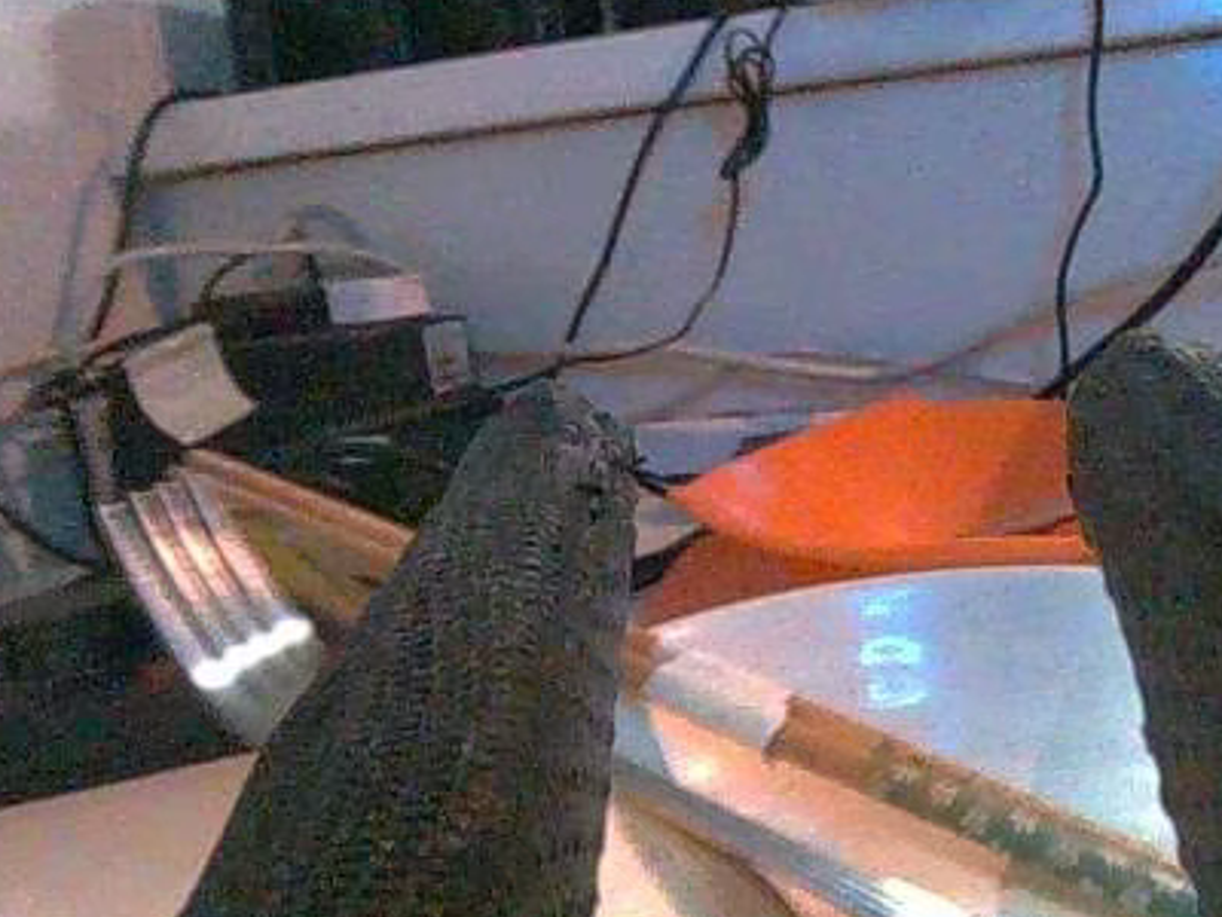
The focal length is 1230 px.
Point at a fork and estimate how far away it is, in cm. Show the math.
Position in the image: (197, 582)
Opposite edges: (162, 637), (262, 562)
Size in pixels = √((262 - 162)² + (637 - 562)²) = 125 px
Real size ≈ 1.9 cm
Depth = focal length · real size / size in pixels = 1230 · 1.9 / 125 = 18.7 cm
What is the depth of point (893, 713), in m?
0.247
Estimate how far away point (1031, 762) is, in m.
0.239
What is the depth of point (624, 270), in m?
0.661
